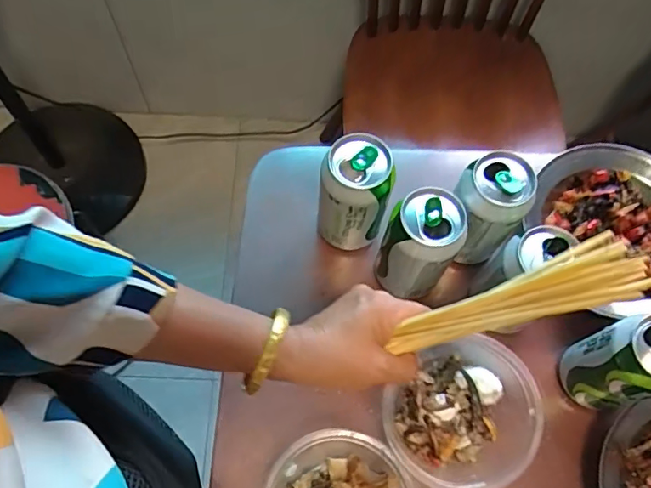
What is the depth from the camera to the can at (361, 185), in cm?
48.9
